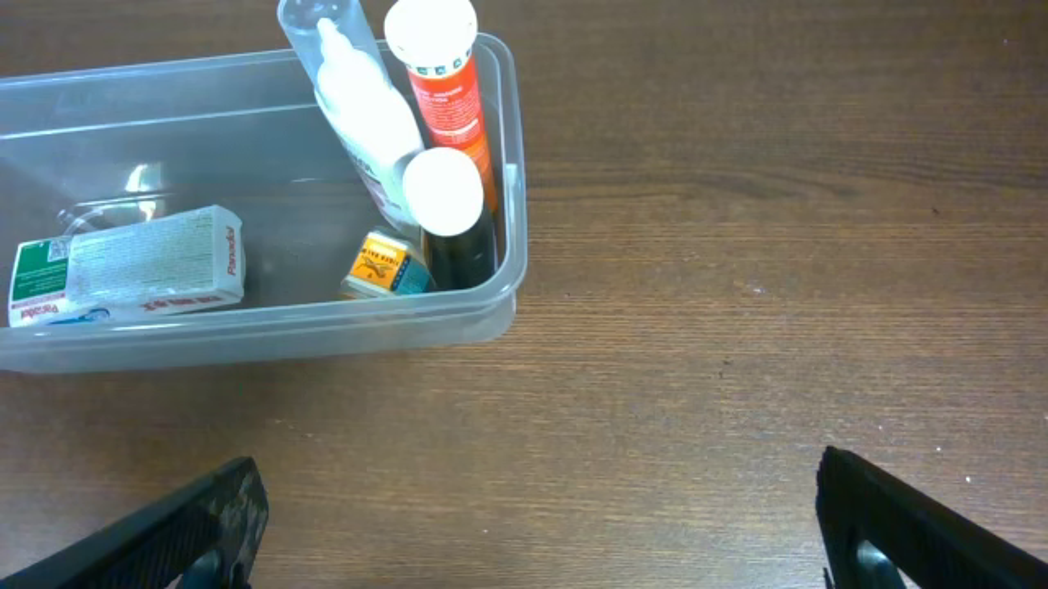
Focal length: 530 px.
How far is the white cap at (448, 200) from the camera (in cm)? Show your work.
Real size ≈ 3.4 cm
Edge pixels: (425, 153), (464, 231)
Size in pixels = √((464 − 425)² + (231 − 153)²) = 87 px
Distance from the camera = focal length × real size ÷ size in pixels = 530 × 3.4 ÷ 87 = 20.7 cm
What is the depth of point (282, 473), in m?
0.286
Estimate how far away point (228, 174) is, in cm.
33.2
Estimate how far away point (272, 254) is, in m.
0.328
